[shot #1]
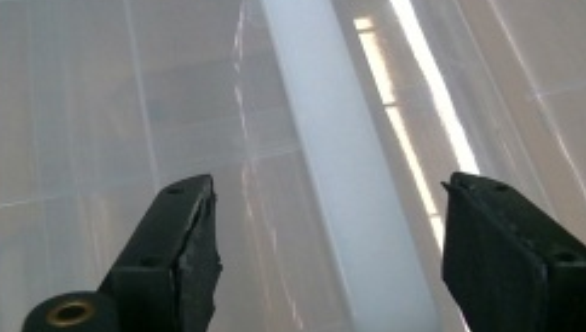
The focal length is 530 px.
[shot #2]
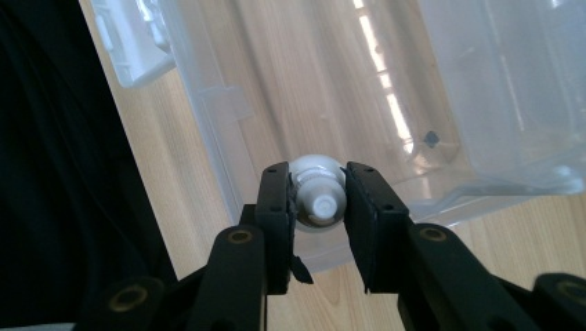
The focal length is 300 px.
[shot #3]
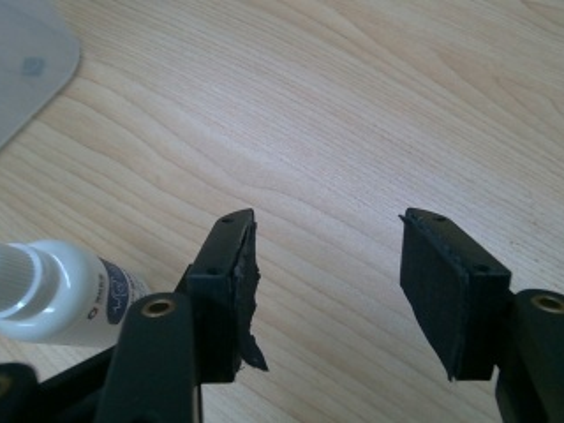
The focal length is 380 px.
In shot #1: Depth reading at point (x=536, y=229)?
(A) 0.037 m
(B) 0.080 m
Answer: B
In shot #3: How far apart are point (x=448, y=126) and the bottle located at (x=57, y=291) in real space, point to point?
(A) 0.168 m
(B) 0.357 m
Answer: A
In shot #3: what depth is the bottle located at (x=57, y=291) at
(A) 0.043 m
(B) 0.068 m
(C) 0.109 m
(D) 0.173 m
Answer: C
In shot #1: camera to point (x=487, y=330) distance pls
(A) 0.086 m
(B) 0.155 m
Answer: A
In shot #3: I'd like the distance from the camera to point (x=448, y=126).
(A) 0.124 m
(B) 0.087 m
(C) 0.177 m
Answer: C
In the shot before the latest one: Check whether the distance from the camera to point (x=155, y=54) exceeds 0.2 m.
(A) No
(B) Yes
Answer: A
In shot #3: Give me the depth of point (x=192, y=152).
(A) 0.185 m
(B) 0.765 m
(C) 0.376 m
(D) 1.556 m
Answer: A
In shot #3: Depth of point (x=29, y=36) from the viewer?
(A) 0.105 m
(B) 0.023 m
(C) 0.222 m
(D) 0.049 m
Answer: C
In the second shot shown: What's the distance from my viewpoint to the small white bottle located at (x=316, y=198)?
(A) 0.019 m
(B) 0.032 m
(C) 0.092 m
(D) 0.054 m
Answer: C
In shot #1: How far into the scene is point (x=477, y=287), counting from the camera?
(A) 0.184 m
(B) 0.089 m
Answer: B
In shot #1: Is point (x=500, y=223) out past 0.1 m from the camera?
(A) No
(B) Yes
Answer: A
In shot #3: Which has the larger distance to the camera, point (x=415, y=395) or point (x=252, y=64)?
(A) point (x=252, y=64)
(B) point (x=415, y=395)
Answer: A
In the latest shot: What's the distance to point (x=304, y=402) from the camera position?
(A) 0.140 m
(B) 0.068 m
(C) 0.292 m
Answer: A
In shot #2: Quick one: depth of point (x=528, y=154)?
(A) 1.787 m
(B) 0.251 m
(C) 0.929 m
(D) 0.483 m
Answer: B
